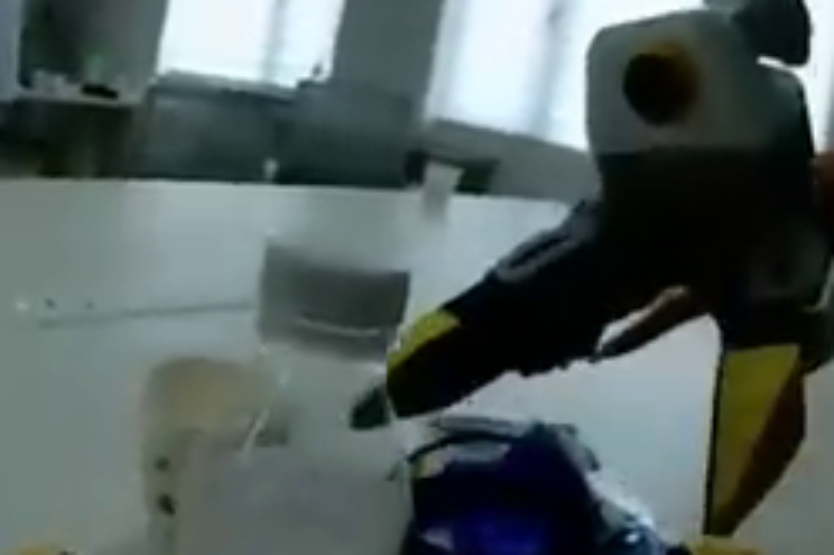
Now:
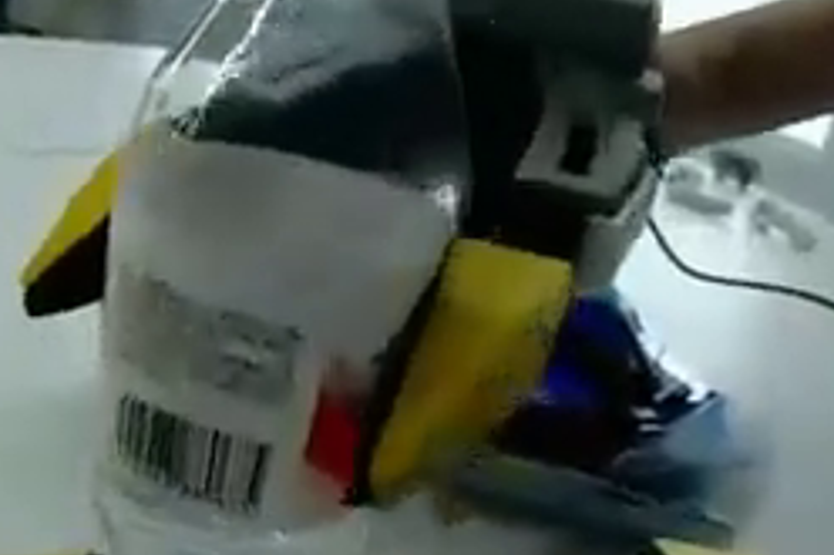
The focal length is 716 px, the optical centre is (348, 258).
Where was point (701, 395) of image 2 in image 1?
[636, 535]
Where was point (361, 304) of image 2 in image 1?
out of view
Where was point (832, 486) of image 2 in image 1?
out of view
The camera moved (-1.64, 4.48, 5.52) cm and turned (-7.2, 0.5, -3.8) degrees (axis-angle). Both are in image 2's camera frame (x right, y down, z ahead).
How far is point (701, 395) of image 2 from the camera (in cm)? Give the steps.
In image 1: (636, 535)
Lens distortion: too large to triangulate
Estimated depth: about 26.8 cm
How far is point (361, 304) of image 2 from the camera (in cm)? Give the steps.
In image 1: out of view, so can't triangulate
Estimated depth: about 9.7 cm
